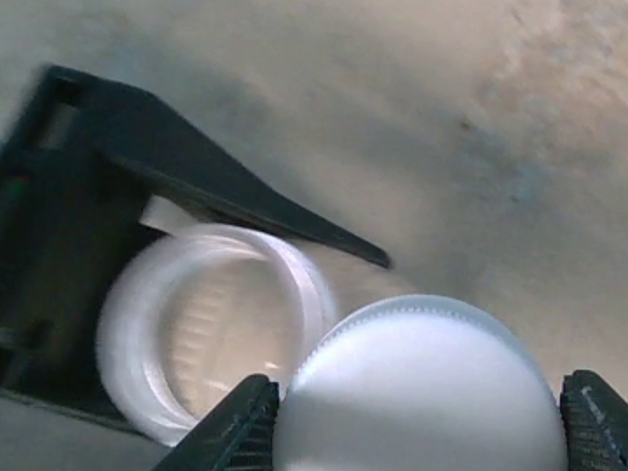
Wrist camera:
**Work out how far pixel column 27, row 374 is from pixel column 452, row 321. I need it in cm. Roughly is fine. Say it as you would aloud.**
Fourteen centimetres

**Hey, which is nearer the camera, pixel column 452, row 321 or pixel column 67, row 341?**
Pixel column 452, row 321

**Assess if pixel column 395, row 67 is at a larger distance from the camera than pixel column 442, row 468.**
Yes

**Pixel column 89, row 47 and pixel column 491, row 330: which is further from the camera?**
Pixel column 89, row 47

